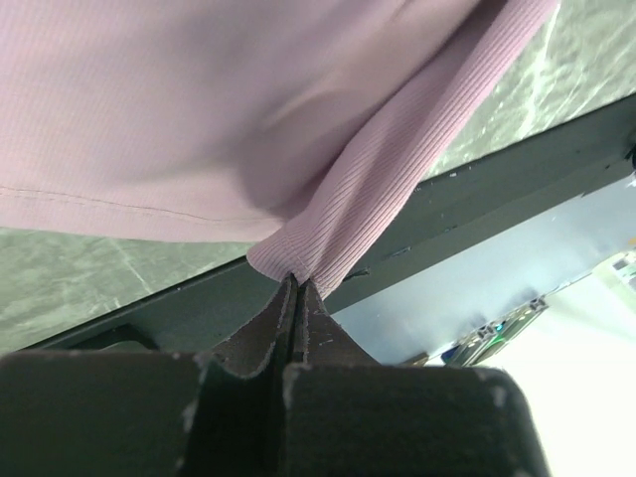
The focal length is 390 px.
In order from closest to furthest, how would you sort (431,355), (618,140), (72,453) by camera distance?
(72,453) → (618,140) → (431,355)

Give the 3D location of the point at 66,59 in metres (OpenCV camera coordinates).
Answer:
(-0.070, -0.051, 0.108)

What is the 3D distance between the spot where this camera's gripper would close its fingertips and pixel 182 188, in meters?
0.063

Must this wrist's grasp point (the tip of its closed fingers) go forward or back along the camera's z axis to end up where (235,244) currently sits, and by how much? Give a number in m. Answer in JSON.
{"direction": "forward", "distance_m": 0.058}

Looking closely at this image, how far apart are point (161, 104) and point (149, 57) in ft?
0.052

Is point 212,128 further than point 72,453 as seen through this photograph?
Yes

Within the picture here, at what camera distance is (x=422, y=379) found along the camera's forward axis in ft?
0.106

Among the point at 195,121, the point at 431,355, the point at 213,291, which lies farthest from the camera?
the point at 431,355

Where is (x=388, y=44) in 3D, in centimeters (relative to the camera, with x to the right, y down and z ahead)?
(2.7, -7.5, 14.8)

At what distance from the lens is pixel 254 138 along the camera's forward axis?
156mm

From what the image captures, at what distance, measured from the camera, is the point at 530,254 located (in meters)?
0.465

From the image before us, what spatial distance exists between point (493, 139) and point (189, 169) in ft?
0.603

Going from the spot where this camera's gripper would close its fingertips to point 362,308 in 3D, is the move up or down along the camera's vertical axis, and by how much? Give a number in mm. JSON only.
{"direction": "down", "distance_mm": 44}

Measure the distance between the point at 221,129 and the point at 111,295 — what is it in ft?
0.359

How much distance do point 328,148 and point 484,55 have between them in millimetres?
69

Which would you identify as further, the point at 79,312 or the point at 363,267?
the point at 363,267

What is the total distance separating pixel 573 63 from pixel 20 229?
0.278 metres

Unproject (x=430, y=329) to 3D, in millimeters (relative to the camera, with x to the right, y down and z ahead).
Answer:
(158, 122, 537)

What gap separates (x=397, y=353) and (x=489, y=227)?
0.953 ft

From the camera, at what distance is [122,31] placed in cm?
10.8

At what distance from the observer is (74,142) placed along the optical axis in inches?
4.88

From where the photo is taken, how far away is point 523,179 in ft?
0.961

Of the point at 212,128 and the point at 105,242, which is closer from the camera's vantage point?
the point at 212,128

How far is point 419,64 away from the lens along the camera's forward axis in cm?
15.7

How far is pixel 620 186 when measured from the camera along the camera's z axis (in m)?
0.408

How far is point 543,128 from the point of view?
253 mm

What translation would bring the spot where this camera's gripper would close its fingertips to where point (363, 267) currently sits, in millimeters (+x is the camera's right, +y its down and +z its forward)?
(40, 2, 137)
